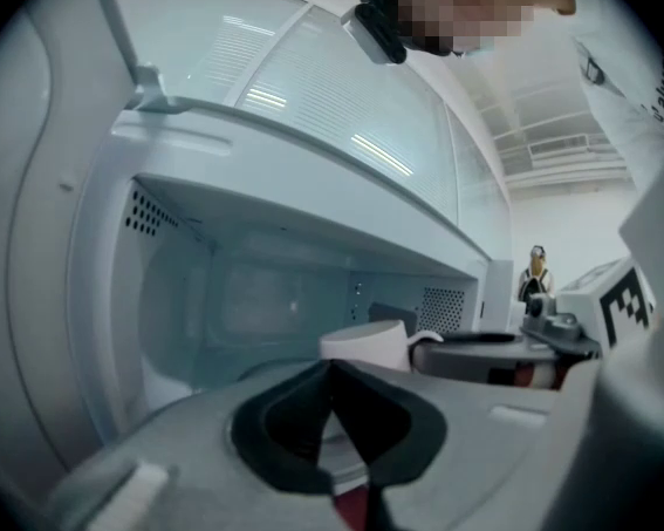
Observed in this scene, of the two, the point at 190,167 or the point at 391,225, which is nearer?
the point at 190,167

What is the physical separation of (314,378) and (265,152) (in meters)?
0.11

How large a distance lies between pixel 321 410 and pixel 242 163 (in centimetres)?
13.5

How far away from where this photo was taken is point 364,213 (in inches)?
3.96

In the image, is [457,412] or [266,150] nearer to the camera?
[457,412]

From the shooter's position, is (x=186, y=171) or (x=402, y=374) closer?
(x=186, y=171)

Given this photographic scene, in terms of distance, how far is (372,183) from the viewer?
10.1cm

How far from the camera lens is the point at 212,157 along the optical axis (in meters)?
0.06

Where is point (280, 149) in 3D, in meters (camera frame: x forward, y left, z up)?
(0.073, 0.023, 0.055)

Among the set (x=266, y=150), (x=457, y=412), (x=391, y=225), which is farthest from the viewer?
(x=391, y=225)

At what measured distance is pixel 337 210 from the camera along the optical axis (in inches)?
3.61

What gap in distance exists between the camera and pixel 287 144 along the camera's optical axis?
74mm

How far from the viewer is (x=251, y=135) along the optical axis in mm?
65

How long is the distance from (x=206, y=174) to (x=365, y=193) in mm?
82

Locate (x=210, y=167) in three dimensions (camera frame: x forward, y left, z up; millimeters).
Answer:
(60, 50, 42)

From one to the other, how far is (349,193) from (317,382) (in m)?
0.11

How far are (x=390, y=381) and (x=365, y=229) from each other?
0.270ft

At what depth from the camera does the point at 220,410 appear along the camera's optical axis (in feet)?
0.15

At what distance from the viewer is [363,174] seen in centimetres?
9.7

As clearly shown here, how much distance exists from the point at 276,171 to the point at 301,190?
0.01 metres

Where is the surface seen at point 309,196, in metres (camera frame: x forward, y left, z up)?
(0.083, 0.011, 0.034)

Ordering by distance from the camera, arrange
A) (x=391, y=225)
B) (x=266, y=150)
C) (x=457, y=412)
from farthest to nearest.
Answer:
(x=391, y=225) > (x=266, y=150) > (x=457, y=412)

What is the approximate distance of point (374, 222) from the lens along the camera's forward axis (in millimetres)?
105
